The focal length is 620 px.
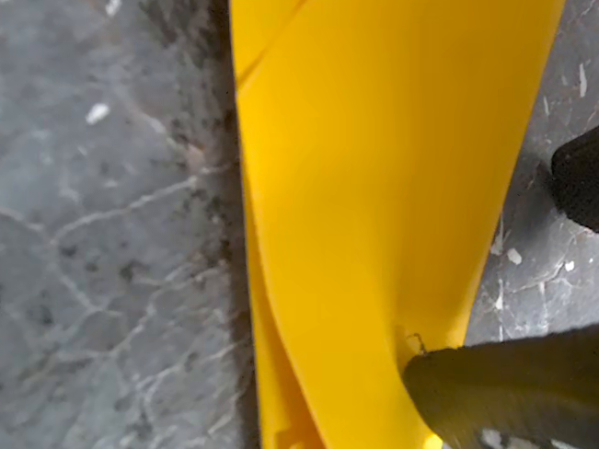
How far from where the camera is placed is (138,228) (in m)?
0.076

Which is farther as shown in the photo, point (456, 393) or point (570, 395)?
point (456, 393)

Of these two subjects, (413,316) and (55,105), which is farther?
(413,316)

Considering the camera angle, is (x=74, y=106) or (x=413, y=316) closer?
(x=74, y=106)

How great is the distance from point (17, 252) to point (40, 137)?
0.45 inches

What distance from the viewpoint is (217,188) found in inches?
3.22

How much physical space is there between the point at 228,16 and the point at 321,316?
1.53 inches

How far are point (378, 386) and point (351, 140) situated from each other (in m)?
0.035

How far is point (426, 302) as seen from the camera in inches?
3.94

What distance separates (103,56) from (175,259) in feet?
0.073

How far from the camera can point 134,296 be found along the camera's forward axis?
0.075 meters

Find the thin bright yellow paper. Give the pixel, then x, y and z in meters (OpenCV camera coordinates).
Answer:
(367,146), at (0.011, -0.011, 0.094)

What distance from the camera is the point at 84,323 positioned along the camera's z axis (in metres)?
0.072

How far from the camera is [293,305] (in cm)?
8.5

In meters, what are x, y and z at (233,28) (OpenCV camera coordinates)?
(-0.007, -0.023, 0.084)

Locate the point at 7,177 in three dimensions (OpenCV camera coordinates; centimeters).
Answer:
(-2.8, -0.4, 6.9)

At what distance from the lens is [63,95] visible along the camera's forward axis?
7.3cm

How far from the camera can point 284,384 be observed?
84 millimetres
